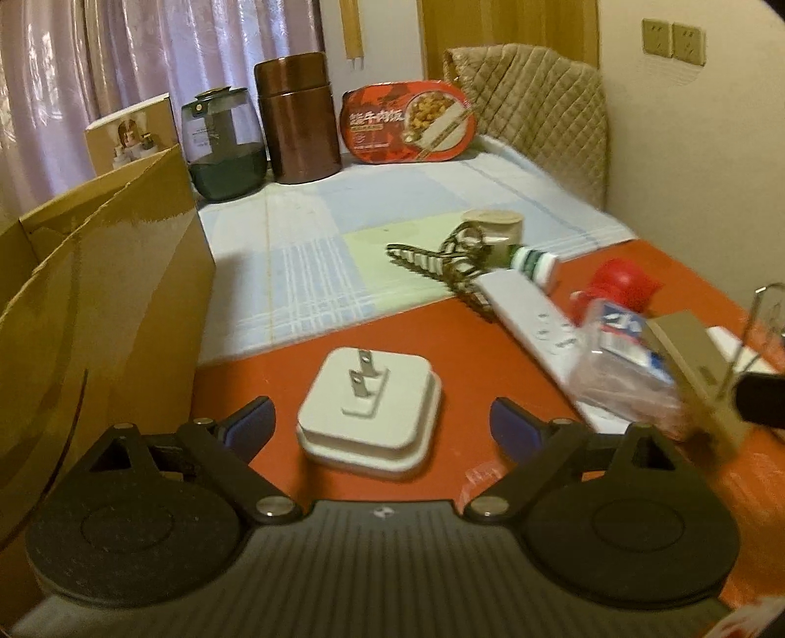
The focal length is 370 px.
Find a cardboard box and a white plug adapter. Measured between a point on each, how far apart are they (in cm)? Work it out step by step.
Cardboard box: at (107, 271), depth ≈ 13.0 cm
White plug adapter: at (366, 417), depth ≈ 15.7 cm
Gap across the image ≈ 13.4 cm
Depth gap = 15.7 − 13.0 = 2.7 cm
Distance = √(gap across the image² + depth gap²) = √(13.4² + 2.7²) = 13.7 cm
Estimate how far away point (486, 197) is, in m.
0.408
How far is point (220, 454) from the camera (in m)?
0.077
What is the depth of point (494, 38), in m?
0.551
